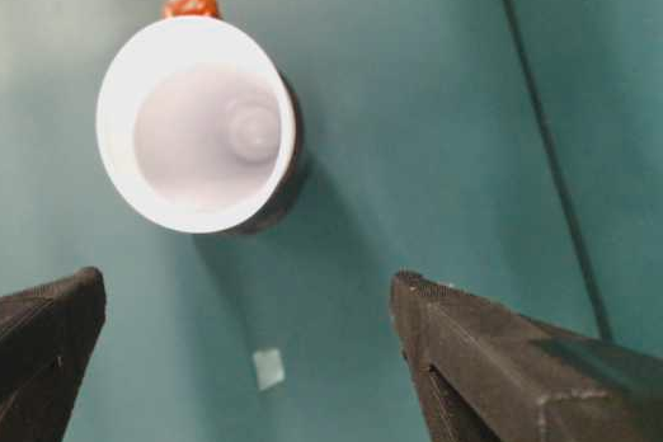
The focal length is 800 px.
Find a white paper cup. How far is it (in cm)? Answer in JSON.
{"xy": [196, 116], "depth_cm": 34.3}
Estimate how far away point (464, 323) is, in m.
0.09
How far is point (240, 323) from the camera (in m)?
0.38
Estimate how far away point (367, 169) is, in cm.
37.9
